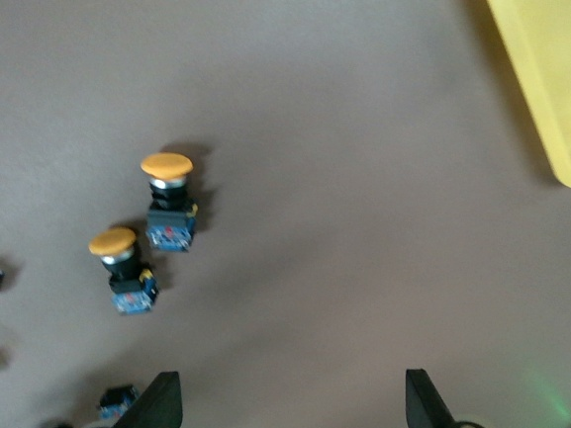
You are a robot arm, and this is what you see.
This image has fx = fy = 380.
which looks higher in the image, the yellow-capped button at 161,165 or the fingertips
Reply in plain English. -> The yellow-capped button at 161,165 is higher in the image.
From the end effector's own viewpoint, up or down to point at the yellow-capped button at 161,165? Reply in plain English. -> It has to go up to point at the yellow-capped button at 161,165.
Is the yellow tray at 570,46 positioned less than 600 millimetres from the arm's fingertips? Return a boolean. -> true
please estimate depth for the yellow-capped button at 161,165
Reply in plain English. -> The camera is 301 millimetres from the yellow-capped button at 161,165.
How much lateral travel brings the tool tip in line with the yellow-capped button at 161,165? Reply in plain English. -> It comes to 112 millimetres left.
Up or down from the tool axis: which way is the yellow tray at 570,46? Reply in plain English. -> To aim directly at the yellow tray at 570,46, the end effector must shift, in its own frame, up.
